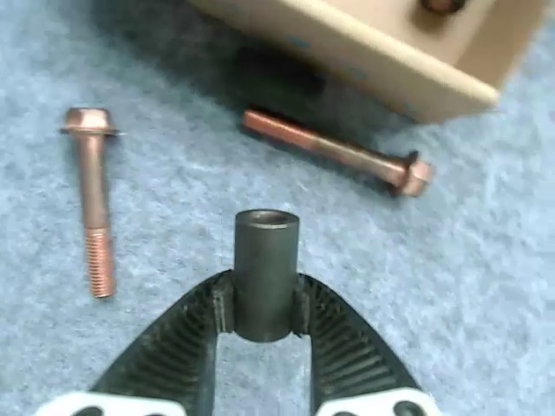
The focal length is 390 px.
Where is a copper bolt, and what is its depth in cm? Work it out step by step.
Pixel: (89, 125)
Edge pixels: (85, 108), (112, 259)
Span in pixels = √((112 − 85)² + (259 − 108)²) = 153 px
Physical span ≈ 6.0 cm
Depth = focal length × physical span ÷ span in pixels = 390 × 6.0 ÷ 153 = 15.3 cm
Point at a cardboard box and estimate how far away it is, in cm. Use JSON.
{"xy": [436, 68], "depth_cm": 10.3}
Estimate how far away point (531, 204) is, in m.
0.158
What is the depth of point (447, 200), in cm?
15.8
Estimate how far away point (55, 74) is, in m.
0.152
